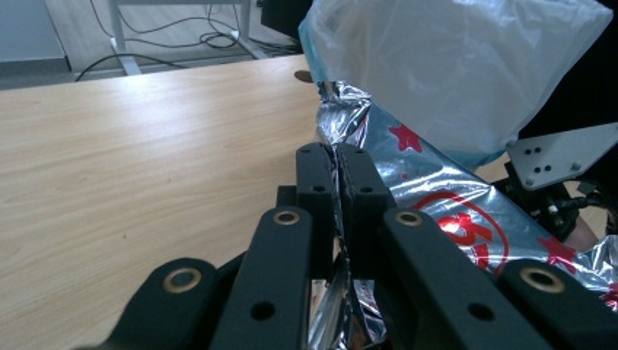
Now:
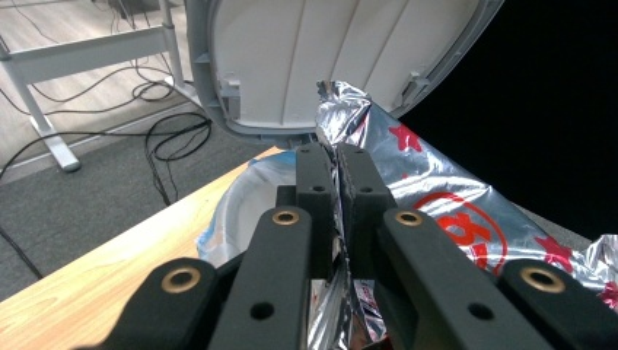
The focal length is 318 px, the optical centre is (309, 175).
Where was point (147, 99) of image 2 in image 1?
[212, 45]
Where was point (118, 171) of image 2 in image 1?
hidden
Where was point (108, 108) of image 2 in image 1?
[176, 46]
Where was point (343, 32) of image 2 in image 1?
out of view
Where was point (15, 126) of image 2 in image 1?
[96, 43]
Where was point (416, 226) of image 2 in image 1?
on the gripper
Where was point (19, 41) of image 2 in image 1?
out of view
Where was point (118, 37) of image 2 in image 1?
out of view
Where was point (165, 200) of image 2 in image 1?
hidden
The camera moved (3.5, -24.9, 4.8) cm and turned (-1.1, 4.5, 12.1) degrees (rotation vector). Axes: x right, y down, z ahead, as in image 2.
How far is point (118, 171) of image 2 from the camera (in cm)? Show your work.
Match in image 1: hidden, so can't triangulate
Depth: about 144.5 cm
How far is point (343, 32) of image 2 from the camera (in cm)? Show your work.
Match in image 1: out of view, so can't triangulate
Depth: about 20.3 cm
